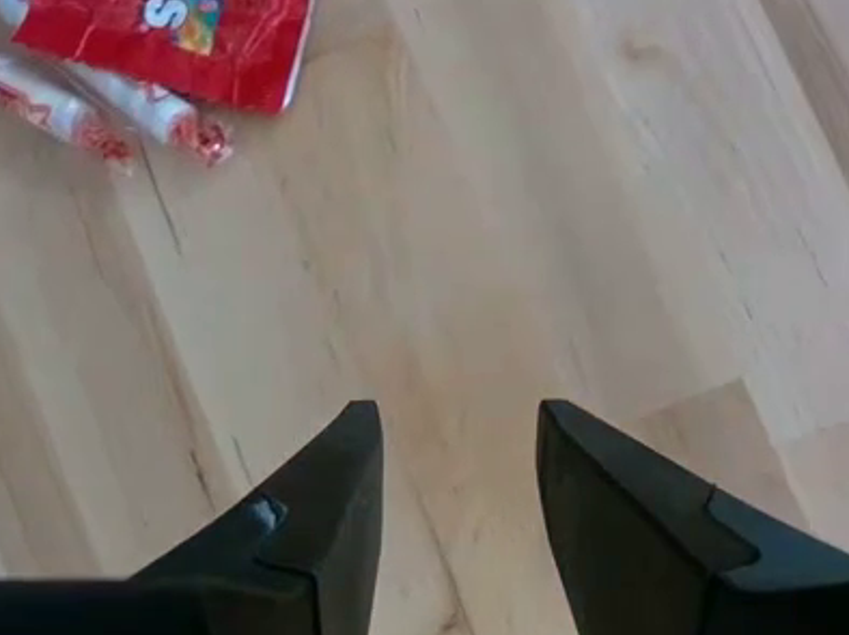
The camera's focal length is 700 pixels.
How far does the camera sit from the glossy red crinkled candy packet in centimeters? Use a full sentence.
The glossy red crinkled candy packet sits about 18.3 cm away.
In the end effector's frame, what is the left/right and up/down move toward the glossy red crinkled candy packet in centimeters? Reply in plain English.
Needs 7.4 cm left and 6.8 cm up to point at the glossy red crinkled candy packet.
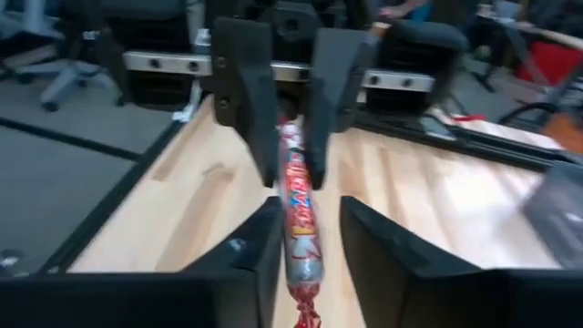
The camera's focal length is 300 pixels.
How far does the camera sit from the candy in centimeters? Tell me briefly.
The candy sits about 8.6 cm away.
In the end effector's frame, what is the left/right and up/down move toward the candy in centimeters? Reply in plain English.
Needs 0.6 cm left and 0.2 cm down to point at the candy.
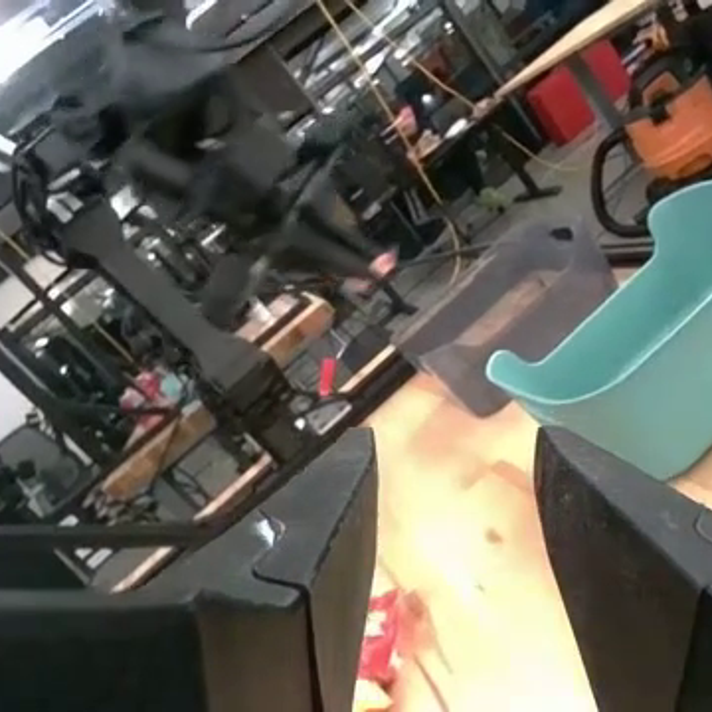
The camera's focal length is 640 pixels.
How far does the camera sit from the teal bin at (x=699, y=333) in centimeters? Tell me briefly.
The teal bin at (x=699, y=333) sits about 31.5 cm away.
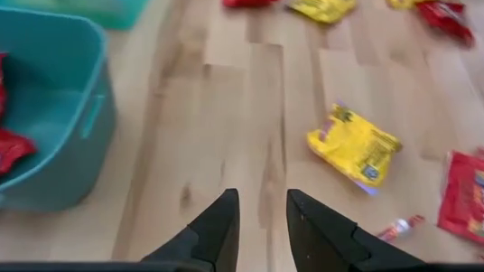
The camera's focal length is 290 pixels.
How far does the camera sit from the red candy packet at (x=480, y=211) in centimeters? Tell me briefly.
The red candy packet at (x=480, y=211) sits about 24.3 cm away.
